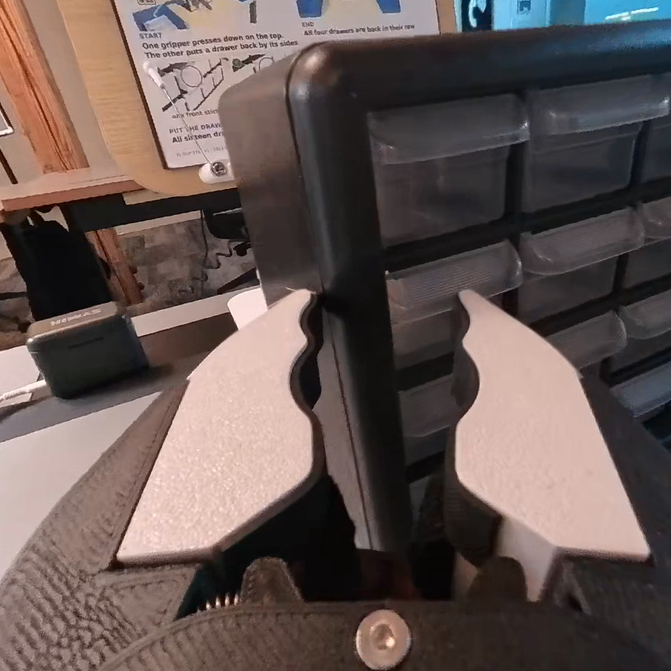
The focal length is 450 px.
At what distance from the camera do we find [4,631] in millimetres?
60

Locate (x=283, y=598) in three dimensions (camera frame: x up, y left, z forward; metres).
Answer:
(-0.033, 0.006, 0.058)

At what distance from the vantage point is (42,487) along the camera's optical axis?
1.053 feet

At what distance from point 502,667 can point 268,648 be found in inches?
0.99

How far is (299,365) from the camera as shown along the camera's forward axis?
0.323 ft

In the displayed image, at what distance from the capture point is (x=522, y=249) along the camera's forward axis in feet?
0.50

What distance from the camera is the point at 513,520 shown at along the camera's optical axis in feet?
0.21

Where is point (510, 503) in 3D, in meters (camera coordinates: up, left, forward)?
(-0.025, -0.027, 0.065)

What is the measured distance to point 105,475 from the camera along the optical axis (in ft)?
0.26

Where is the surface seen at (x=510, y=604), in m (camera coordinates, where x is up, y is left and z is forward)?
(-0.031, -0.021, 0.051)

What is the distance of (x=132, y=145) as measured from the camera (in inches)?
15.19

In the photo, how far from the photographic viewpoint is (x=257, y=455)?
0.08 m

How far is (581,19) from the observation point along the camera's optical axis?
4.42m
